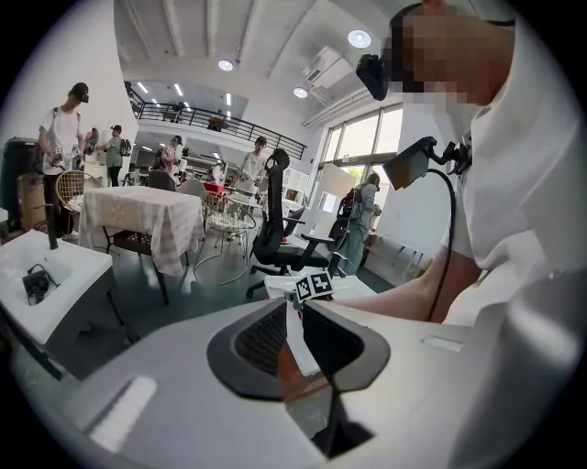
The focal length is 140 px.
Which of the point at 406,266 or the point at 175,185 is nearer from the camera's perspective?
the point at 175,185

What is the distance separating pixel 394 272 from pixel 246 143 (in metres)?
6.01

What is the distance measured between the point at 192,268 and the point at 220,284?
0.34 m

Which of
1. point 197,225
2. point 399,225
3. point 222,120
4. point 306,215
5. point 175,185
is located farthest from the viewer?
point 222,120

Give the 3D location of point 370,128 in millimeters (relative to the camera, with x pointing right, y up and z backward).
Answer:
(2363, 3179, -3315)

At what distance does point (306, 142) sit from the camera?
566.4cm

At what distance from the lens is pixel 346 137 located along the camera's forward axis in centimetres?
425.1

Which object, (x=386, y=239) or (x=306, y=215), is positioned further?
(x=306, y=215)

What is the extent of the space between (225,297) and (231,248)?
924 millimetres

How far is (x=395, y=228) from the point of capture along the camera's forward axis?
236.0 cm

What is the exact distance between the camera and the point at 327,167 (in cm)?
290.3

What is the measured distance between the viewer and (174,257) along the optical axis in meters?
0.62

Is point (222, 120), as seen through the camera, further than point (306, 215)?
Yes

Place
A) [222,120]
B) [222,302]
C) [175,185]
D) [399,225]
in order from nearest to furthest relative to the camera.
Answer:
1. [222,302]
2. [175,185]
3. [399,225]
4. [222,120]

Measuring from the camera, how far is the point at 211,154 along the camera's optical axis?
16.289 ft

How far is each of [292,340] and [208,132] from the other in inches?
241.02

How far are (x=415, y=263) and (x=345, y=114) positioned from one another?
5128 mm

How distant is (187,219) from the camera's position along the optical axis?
835 mm

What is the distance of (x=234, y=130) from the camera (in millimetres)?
4543

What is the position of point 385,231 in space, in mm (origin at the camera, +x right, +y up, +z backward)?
(1917, 25, -2545)

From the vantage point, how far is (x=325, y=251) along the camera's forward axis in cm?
297.4

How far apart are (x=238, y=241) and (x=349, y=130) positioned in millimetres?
5194

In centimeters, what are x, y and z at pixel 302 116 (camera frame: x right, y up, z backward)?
(42.5, 512.7, -506.3)
